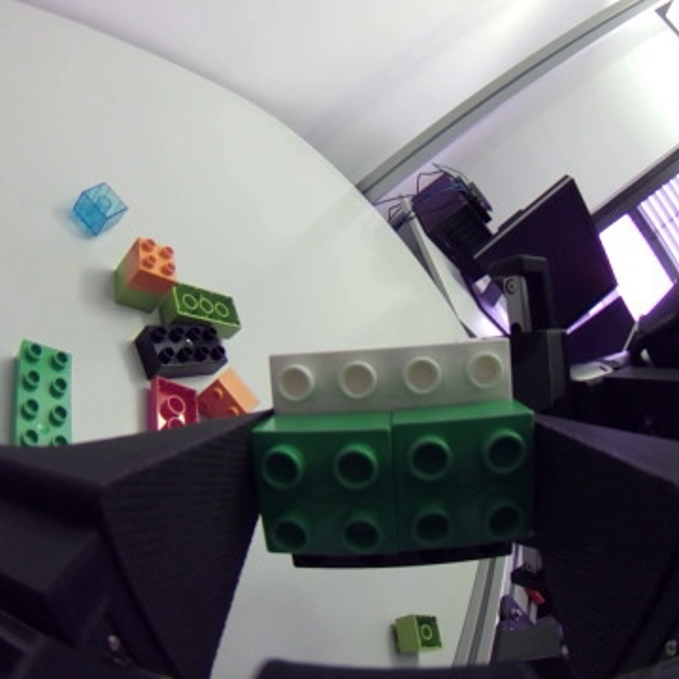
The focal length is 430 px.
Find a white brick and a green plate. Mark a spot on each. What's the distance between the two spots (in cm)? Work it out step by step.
White brick: at (395, 374), depth ~ 11.2 cm
Green plate: at (46, 393), depth ~ 15.7 cm
Difference in the image plane ~ 17.3 cm
Depth difference = 15.7 - 11.2 = 4.5 cm
Distance = sqrt(difference in the image plane**2 + depth difference**2) = sqrt(17.3**2 + 4.5**2) = 17.9 cm
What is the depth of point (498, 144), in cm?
218.0
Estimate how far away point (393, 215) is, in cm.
168.9
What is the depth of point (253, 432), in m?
0.096
